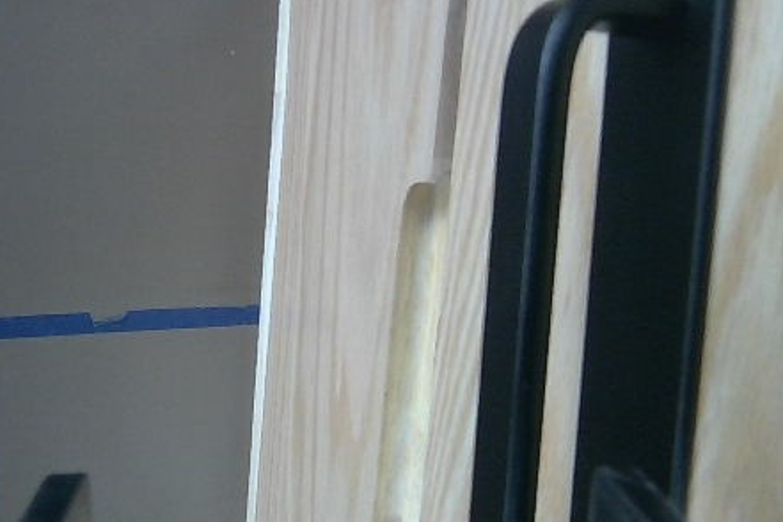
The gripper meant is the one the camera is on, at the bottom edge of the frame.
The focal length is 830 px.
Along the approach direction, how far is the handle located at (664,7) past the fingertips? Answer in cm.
Approx. 1.5 cm

